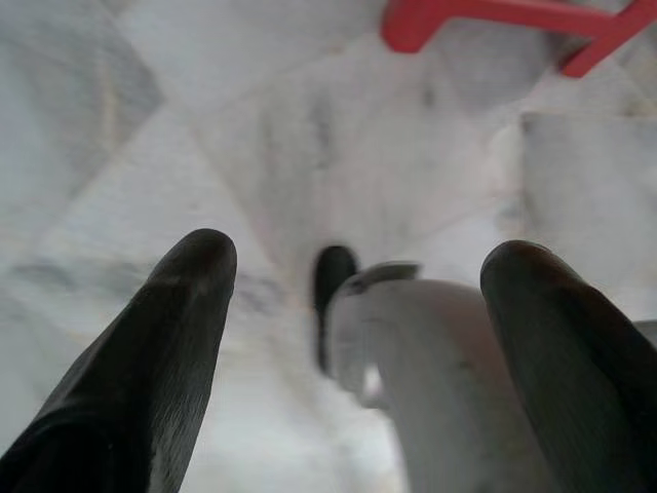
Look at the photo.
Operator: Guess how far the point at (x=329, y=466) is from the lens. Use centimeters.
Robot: Close to 63.9 centimeters.
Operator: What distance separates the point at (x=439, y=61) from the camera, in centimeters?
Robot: 63.8 centimeters.
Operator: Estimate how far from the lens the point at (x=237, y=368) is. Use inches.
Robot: It's roughly 24.4 inches from the lens.
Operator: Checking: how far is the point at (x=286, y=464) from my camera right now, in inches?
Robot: The point at (x=286, y=464) sits about 24.9 inches away.
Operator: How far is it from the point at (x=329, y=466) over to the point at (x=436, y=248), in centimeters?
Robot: Straight line: 37.4 centimeters.
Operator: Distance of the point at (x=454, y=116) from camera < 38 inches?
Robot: yep
